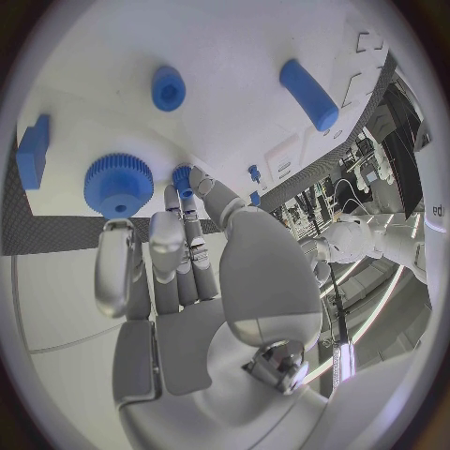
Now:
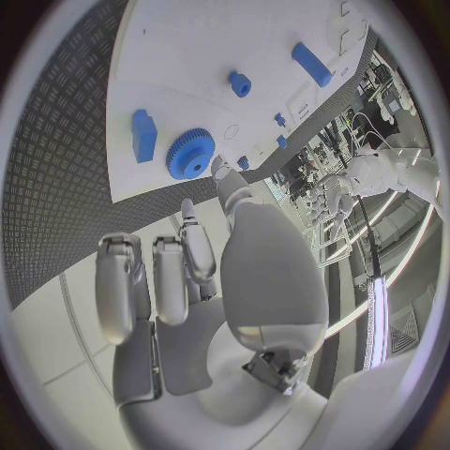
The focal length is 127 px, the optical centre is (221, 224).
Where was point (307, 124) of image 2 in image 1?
[287, 185]
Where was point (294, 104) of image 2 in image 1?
[275, 158]
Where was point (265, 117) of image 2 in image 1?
[236, 166]
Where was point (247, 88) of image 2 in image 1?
[179, 95]
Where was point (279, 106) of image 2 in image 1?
[256, 156]
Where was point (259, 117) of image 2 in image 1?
[226, 163]
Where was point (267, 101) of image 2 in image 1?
[240, 144]
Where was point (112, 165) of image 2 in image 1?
out of view
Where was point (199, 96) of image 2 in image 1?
[123, 106]
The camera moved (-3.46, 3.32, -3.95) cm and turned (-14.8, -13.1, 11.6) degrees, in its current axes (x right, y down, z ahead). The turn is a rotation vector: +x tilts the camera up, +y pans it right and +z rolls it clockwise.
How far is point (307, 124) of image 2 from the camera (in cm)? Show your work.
In image 1: (287, 185)
Lens distortion: too large to triangulate
Depth ≈ 29.8 cm
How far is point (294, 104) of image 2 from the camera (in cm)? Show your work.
In image 1: (275, 158)
Lens distortion: too large to triangulate
Depth ≈ 15.4 cm
